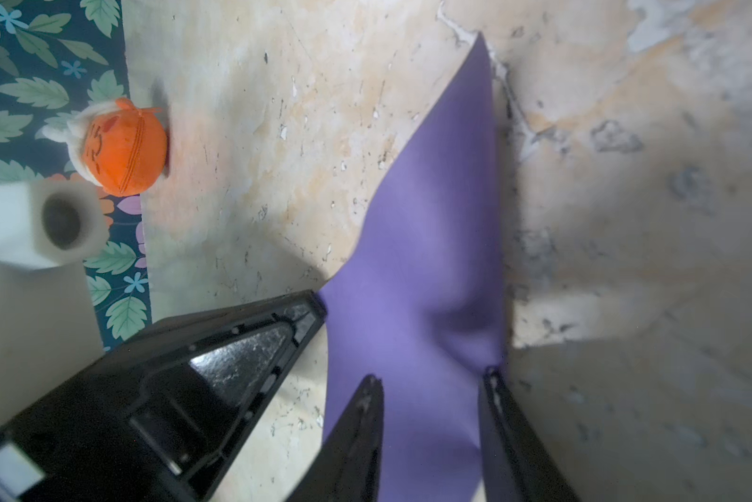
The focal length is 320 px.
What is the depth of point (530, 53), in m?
0.085
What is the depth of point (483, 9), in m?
0.093
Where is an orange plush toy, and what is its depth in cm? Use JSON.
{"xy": [116, 140], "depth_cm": 31.0}
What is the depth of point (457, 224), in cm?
9.7
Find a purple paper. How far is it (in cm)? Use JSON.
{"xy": [415, 321], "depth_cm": 11.4}
